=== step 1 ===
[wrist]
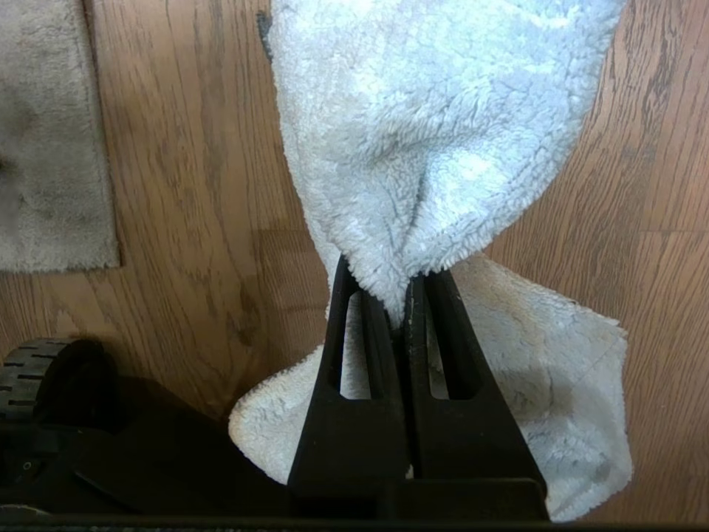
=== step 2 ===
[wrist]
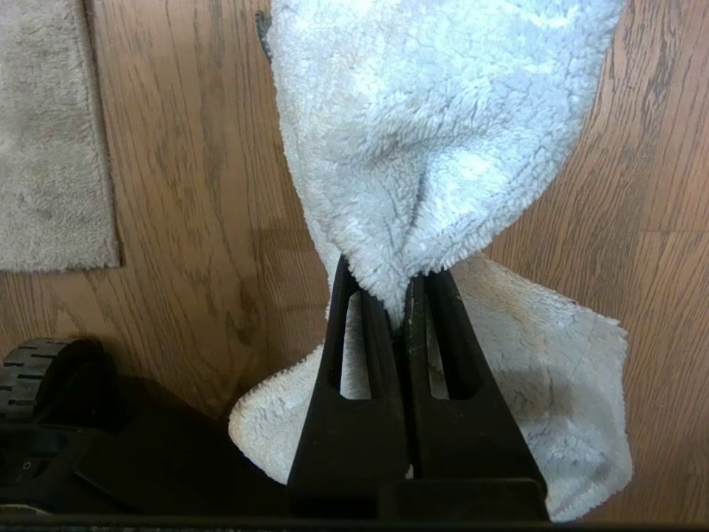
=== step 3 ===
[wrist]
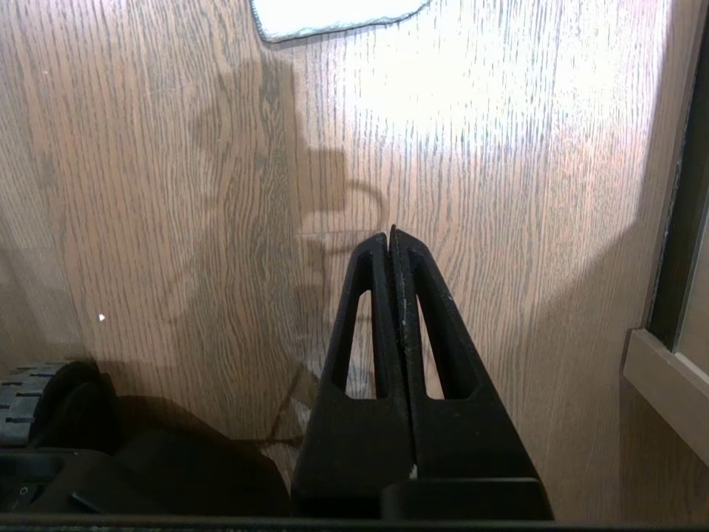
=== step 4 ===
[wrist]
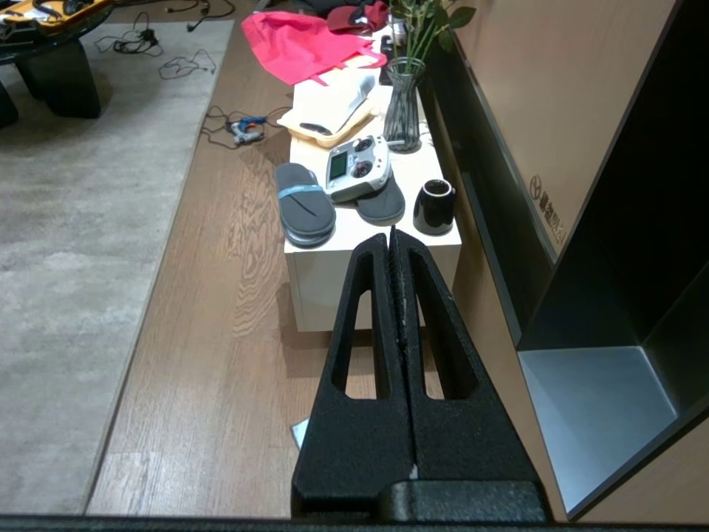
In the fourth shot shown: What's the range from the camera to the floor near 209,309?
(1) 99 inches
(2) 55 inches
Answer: 2
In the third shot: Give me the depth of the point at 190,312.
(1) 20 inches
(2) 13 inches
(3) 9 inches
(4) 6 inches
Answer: 1
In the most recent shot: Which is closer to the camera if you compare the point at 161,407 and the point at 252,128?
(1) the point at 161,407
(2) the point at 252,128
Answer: 1
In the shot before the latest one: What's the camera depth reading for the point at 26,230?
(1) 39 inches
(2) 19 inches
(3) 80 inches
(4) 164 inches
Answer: 2
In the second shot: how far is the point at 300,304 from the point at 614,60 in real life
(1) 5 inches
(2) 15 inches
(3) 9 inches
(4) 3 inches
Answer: 2
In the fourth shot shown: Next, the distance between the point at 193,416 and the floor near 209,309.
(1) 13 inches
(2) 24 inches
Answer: 1
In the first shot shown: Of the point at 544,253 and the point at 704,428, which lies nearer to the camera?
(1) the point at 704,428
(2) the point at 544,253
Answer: 2
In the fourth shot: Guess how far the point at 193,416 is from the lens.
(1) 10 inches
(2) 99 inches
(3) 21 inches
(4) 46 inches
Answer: 4
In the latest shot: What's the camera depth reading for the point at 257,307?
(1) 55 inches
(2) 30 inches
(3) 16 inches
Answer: 1
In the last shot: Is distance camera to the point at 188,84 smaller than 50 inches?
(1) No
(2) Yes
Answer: 1
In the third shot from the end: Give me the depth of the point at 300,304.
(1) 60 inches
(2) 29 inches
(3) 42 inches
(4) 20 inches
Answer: 4
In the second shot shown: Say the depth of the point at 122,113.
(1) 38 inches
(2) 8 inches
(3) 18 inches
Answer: 3
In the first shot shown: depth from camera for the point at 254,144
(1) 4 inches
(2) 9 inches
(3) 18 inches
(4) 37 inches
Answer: 3
